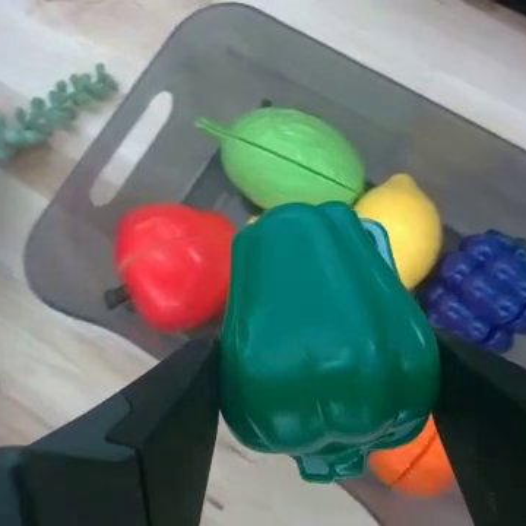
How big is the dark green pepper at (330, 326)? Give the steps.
Physical span ≈ 5.8 cm
Edges: (330, 203), (330, 481)
Span in pixels = 481 − 203 = 278 px
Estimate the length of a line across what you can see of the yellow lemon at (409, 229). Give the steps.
Physical span ≈ 4.2 cm
Edges: (380, 185), (432, 264)
Span in pixels = √((432 − 380)² + (264 − 185)²) = 95 px
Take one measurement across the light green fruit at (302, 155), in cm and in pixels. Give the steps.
Physical span ≈ 6.2 cm
Edges: (223, 160), (357, 153)
Span in pixels = √((357 − 223)² + (160 − 153)²) = 134 px
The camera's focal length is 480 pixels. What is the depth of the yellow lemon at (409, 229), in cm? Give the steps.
Distance from the camera = focal length × physical span / span in pixels = 480 × 4.2 / 95 = 21.2 cm
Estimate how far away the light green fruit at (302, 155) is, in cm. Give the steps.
Distance from the camera = focal length × physical span / span in pixels = 480 × 6.2 / 134 = 22.2 cm
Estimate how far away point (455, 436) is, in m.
0.09
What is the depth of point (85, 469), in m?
0.05
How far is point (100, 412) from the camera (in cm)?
6.8
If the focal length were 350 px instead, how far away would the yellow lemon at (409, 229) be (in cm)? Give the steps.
Distance from the camera = focal length × physical span / span in pixels = 350 × 4.2 / 95 = 15.5 cm
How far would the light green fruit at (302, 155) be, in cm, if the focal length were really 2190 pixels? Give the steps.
Distance from the camera = focal length × physical span / span in pixels = 2190 × 6.2 / 134 = 101.3 cm
